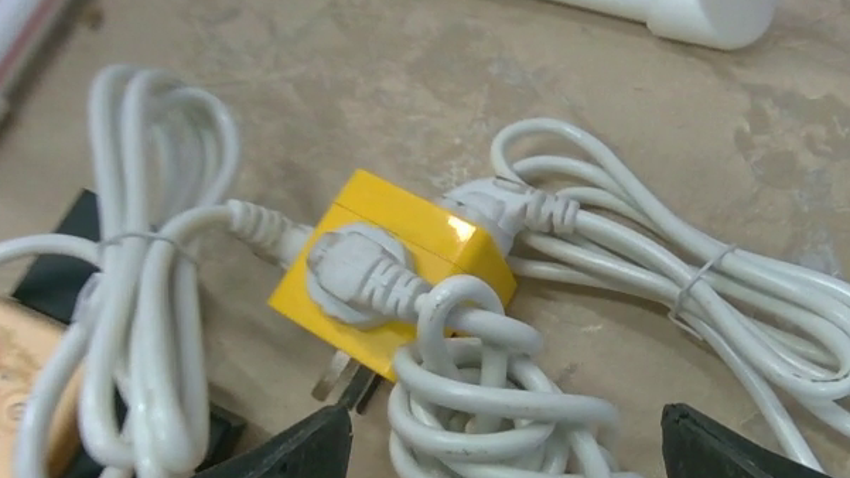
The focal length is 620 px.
**Based on the image, should the gripper go left or right to approach the yellow cube socket @ (x=434, y=238)?**
left

**Can you tell me which way the gripper should slide sideways to avoid the white plug @ (x=352, y=269)?**
right

